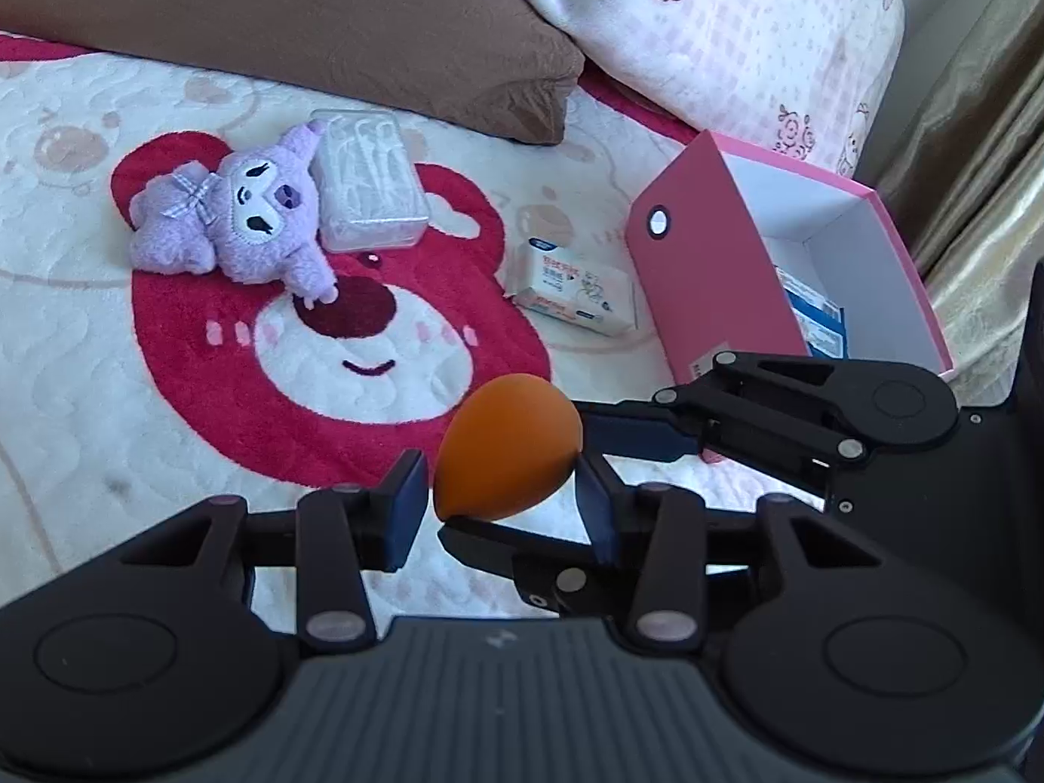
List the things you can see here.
A purple plush toy, a clear plastic box, a white soft pack, a pink box with a blue and white package inside, an orange teardrop-shaped object, black grippers, pillows, a bear-print blanket and a curtain.
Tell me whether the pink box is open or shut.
The pink box is open, with its white interior showing.
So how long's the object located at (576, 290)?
8.7 centimeters
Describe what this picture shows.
Black robotic grippers hold an orange teardrop-shaped object above a bed with a bear-print blanket, where a purple plush toy, a clear plastic box, a white soft pack and a pink box lie near some pillows.
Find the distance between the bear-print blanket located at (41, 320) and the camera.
20.8 centimeters
